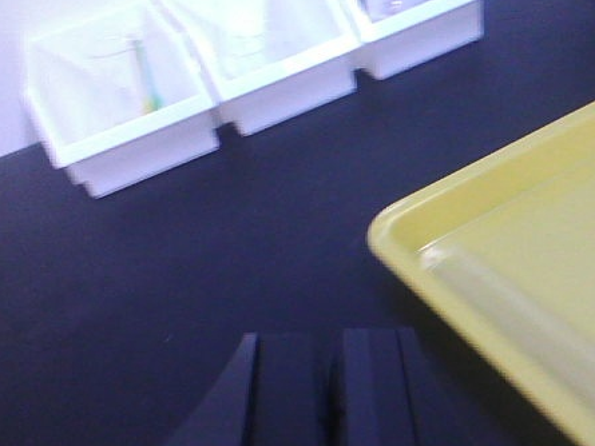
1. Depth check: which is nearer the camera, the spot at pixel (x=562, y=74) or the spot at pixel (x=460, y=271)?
the spot at pixel (x=460, y=271)
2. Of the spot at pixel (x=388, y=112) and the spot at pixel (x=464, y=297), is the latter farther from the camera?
no
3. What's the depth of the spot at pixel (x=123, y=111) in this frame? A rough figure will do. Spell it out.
seven hundred seventy-six millimetres
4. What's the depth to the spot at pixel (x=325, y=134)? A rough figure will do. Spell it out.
six hundred forty-five millimetres
